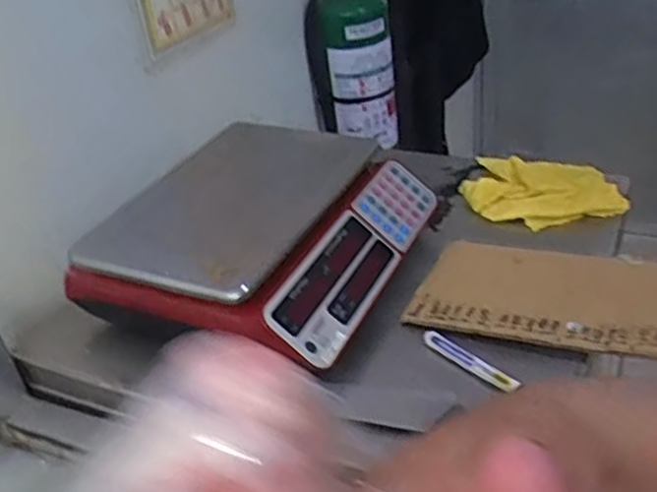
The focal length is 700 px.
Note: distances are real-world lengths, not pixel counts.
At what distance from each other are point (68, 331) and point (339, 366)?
318 mm

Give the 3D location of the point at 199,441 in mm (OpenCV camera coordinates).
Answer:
(-28, 42, 150)

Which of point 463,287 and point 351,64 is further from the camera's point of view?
point 351,64

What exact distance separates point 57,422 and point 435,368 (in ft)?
1.316

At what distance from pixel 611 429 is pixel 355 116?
46.14 inches

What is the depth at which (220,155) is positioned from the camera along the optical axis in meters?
0.847

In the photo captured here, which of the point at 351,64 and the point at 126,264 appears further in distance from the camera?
the point at 351,64

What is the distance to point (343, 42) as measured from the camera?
1291 millimetres

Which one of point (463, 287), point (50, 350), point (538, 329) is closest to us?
point (538, 329)

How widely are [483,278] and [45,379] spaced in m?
0.528

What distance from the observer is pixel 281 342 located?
65.8 cm

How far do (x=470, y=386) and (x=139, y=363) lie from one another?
13.46 inches

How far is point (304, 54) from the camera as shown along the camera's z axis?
132.6 cm

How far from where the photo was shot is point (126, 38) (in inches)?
35.42

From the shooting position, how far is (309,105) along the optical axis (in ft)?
4.485

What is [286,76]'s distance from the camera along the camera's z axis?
1.348m

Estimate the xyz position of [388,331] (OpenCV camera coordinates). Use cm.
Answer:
(6.4, 9.2, 75.6)

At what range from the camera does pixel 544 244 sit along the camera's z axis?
91.7 centimetres

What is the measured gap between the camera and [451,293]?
892 millimetres

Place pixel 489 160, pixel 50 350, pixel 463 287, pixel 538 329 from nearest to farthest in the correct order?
pixel 538 329 < pixel 50 350 < pixel 463 287 < pixel 489 160

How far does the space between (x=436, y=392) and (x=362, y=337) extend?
0.095 meters

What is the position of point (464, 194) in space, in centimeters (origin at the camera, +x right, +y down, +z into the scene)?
(18.7, -7.1, 95.8)

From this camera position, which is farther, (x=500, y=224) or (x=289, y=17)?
(x=289, y=17)
